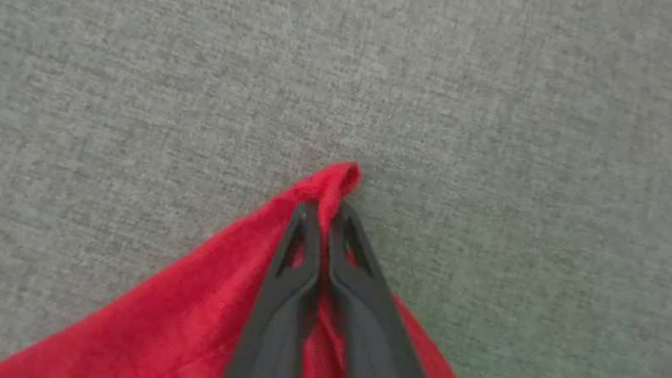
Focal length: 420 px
What's the camera's distance to the point at x=47, y=338 in m? Roughly is fine. Use a full sentence.

From the lens, the point at x=47, y=338 is about 0.09 m away.

Is it more than 0.15 m from the camera to the point at x=158, y=231? Yes or no?

no

Is the point at x=164, y=370 more in the foreground than the point at x=596, y=105? Yes or no?

yes

How far into the scene is the point at x=182, y=177, counting from the camera in m? Roughly is fine. Use a full sentence.

From the lens, the point at x=182, y=177 is about 0.10 m away.

Pick the nearer of the point at x=97, y=341 and the point at x=519, y=250. Use a full sentence.

For the point at x=97, y=341 versus the point at x=519, y=250, closer to the camera is the point at x=97, y=341.

